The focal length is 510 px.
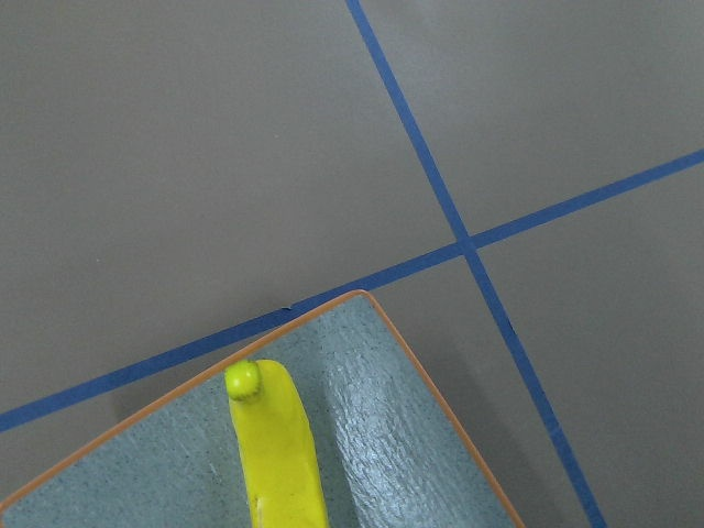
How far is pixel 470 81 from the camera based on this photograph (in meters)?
0.403

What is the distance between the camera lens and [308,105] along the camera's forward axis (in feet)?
1.239

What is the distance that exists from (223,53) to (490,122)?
0.208 meters

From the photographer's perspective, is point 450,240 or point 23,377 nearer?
point 23,377

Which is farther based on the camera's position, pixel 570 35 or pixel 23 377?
pixel 570 35

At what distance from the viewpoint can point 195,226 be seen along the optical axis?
343 millimetres

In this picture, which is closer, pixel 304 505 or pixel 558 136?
pixel 304 505

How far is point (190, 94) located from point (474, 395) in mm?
290

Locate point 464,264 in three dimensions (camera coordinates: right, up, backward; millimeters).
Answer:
(80, 1, -365)

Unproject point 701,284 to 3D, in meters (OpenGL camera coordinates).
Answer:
(0.267, -0.014, -0.388)

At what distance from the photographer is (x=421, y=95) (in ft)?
1.292

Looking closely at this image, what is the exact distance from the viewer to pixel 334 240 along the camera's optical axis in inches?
13.97

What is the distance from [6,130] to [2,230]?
0.071 metres

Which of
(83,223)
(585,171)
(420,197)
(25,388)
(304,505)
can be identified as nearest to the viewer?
(304,505)

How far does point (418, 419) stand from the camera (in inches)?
10.56

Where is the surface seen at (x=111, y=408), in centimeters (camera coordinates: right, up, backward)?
(-14.5, -8.6, -30.8)

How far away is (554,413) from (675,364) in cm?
10.3

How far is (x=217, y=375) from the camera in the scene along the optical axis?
0.856 ft

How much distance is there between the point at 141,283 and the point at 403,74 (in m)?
0.247

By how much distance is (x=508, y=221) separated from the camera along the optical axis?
37.8 centimetres

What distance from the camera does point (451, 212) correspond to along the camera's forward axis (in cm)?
37.3

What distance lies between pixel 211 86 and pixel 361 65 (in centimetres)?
11.4

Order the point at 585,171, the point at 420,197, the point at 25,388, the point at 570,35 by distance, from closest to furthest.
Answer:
the point at 25,388 → the point at 420,197 → the point at 585,171 → the point at 570,35
